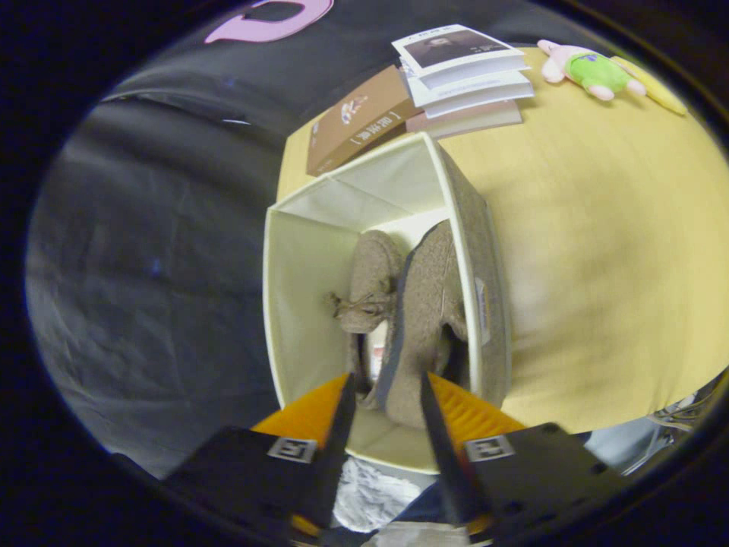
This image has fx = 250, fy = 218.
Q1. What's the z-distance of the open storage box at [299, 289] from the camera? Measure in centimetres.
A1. I'd estimate 27.4 centimetres.

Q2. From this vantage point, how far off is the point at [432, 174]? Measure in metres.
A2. 0.202 metres or so.

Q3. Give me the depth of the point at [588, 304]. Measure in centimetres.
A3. Around 18.3 centimetres.

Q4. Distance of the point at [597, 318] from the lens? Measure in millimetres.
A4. It's roughly 174 millimetres from the lens.

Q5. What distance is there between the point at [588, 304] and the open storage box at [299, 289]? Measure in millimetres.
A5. My estimate is 324 millimetres.

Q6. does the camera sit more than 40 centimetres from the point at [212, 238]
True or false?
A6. true

